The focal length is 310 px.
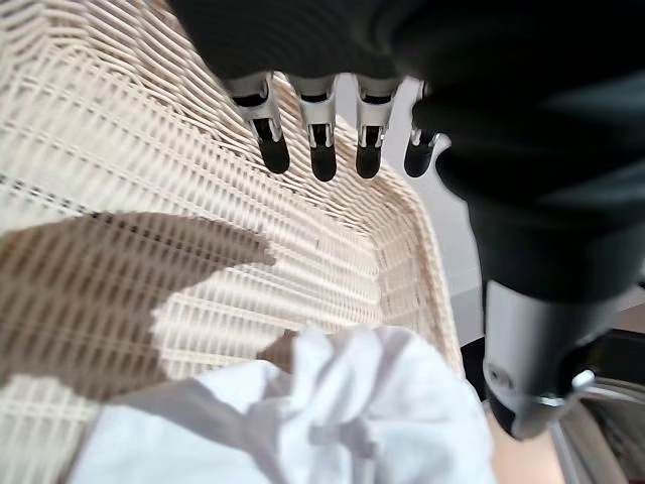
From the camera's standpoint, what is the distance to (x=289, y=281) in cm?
28.1

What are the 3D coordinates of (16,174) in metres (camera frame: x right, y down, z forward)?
(-0.173, -0.047, 0.173)

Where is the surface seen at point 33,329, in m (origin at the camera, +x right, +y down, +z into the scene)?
(-0.157, 0.037, 0.167)

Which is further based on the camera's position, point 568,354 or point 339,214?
point 339,214

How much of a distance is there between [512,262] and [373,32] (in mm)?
62

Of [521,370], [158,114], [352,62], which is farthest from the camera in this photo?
[158,114]

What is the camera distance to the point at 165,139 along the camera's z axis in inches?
9.42

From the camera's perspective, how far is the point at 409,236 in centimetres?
36.0

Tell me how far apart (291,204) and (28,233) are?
193 millimetres

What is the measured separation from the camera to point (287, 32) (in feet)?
0.220

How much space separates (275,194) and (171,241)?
11.1cm

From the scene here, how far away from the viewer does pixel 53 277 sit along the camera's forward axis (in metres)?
0.177

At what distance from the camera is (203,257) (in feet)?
0.766

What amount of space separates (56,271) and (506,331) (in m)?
0.224

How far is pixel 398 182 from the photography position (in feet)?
1.089

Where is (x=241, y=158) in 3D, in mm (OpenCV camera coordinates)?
(-80, -91, 285)

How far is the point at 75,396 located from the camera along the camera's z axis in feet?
0.564

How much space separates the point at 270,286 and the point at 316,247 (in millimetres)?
74

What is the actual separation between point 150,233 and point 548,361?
0.226 meters

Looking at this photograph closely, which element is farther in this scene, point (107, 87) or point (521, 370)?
point (107, 87)

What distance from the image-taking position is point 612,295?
0.078 m

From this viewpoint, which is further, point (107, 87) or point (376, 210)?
point (376, 210)

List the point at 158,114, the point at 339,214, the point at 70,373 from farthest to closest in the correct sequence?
the point at 339,214 → the point at 158,114 → the point at 70,373
